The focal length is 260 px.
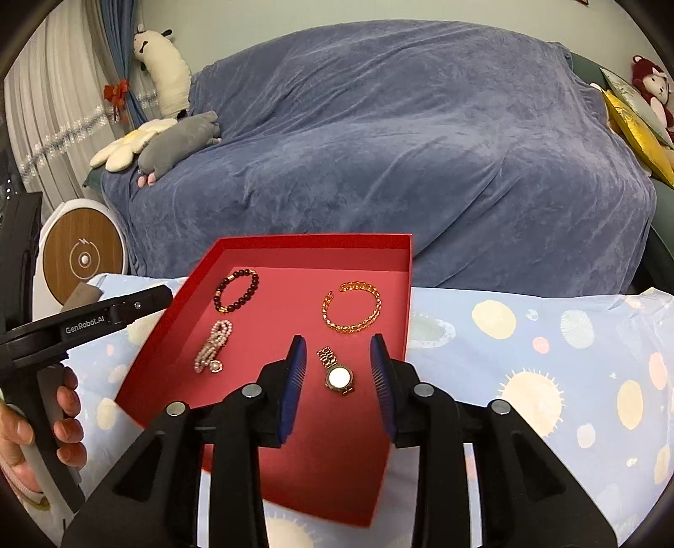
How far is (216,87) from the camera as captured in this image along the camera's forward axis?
102.7 cm

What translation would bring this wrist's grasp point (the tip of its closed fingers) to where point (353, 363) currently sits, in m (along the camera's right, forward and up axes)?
(0.012, 0.081, -0.040)

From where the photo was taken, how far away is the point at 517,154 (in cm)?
49.9

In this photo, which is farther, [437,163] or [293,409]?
[437,163]

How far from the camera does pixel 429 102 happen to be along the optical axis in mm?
731

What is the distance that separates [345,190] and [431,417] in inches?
24.30

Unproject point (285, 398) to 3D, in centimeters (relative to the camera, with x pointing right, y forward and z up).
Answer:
(-1.7, 7.7, -4.1)

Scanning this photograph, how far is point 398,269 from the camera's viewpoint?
0.273m

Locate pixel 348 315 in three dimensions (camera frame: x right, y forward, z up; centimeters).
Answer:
(1.1, 24.7, -4.0)

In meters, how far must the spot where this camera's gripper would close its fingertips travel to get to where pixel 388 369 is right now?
0.041

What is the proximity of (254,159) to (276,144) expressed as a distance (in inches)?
4.29

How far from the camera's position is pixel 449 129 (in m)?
0.620

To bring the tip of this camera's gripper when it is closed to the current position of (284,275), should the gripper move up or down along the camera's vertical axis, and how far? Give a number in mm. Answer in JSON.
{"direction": "up", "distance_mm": 35}

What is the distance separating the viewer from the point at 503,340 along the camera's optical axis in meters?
0.196

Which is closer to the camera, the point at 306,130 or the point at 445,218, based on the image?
the point at 445,218

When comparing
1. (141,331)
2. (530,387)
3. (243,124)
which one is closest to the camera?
(530,387)

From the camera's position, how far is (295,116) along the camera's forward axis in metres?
0.886

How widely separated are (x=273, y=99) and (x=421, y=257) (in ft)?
2.941

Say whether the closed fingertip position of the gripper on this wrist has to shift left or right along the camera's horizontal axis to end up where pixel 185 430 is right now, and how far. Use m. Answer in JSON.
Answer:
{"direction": "left", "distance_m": 0.045}

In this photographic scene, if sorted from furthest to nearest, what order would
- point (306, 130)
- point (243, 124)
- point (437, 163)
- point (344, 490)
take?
1. point (243, 124)
2. point (306, 130)
3. point (437, 163)
4. point (344, 490)

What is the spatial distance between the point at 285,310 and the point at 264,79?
1.226 meters

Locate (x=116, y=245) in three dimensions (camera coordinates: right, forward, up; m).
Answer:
(-1.016, 0.867, 0.127)

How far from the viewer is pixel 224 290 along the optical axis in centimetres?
30.7

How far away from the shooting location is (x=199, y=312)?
27.9 centimetres

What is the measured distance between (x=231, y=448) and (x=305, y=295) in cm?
22.7

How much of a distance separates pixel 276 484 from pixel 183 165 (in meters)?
1.092

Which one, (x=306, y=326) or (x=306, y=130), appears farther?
(x=306, y=130)
